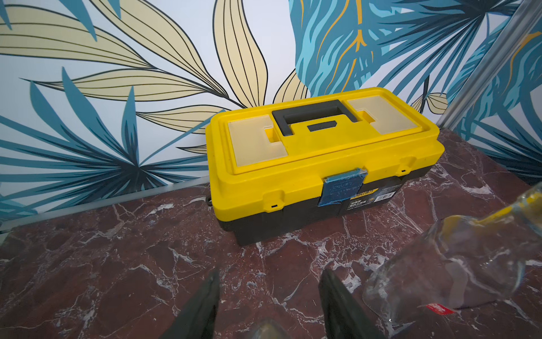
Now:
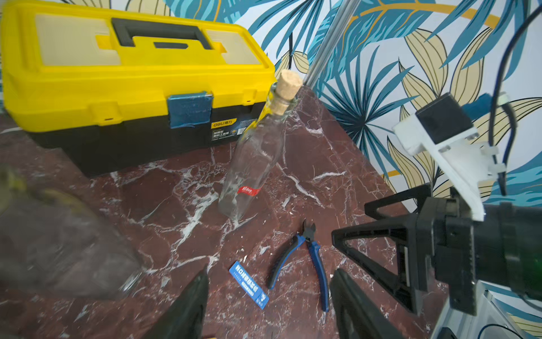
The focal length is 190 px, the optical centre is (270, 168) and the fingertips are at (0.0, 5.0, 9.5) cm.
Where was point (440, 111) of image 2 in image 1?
out of view
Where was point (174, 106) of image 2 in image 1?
[328, 188]
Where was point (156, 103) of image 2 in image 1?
[314, 187]
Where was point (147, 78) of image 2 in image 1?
[310, 166]
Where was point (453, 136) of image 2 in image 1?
out of view
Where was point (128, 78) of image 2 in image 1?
[296, 168]
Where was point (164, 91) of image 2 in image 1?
[320, 173]
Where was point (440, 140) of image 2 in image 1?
out of view
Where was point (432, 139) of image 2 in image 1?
out of view
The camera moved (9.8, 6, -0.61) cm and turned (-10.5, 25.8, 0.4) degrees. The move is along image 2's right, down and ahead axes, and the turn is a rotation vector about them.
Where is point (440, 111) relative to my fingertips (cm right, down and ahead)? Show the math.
In image 1: out of view, so can't triangulate
Estimated depth ≈ 15.2 cm
Right of the camera ≈ 13.7 cm
Down from the camera ≈ -4.3 cm
From the fingertips = (right, down, depth) - fingertips = (13.7, -4.3, 15.2) - (0.0, 5.0, 9.5) = (13.7, -9.3, 5.7) cm
Between the fingers? no
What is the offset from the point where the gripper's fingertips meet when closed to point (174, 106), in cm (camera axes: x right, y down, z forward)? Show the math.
In image 1: (328, 188)
Lens distortion: small
With the camera's turn undone = (328, 188) rotated by (10.5, -25.8, -0.4) degrees = (240, 152)
Parallax in x = 240 - 174 = 66 px
Pixels from centre = 240 - 270 = -30 px
Depth = (focal length * move right - pixels from centre * move ahead) / parallax = (190 * 9.8 - (-30) * (-0.61)) / 66 = (1862 - 18.3) / 66 = 1843.7 / 66 = 27.9 cm
Right of the camera ≈ -14.2 cm
Down from the camera ≈ -8.5 cm
From the fingertips = (right, down, depth) - fingertips = (-14.2, -8.5, 27.9) - (0.0, 5.0, 9.5) = (-14.2, -13.5, 18.4) cm
Between the fingers? no
